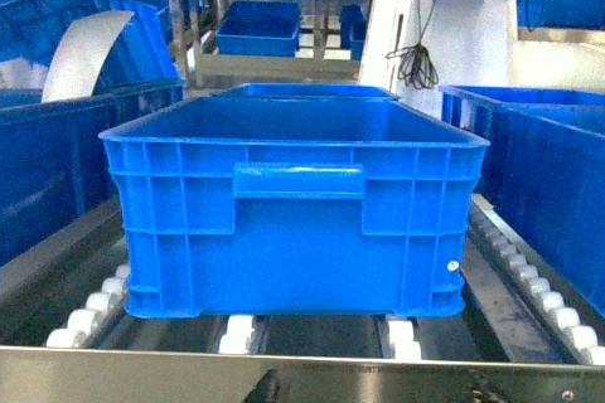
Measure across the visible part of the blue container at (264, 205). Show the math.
Actual span ≈ 29.0 cm
Endpoints: (123, 206), (468, 205)
Span in the image = √((468 − 123)² + (206 − 205)²) = 345 px
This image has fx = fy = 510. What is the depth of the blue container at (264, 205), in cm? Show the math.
Depth = focal length × actual span / span in the image = 510 × 29.0 / 345 = 42.9 cm
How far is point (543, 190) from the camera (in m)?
0.64
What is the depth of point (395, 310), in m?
0.47
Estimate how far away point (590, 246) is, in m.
0.51
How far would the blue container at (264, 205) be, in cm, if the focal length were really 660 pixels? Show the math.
Depth = focal length × actual span / span in the image = 660 × 29.0 / 345 = 55.5 cm
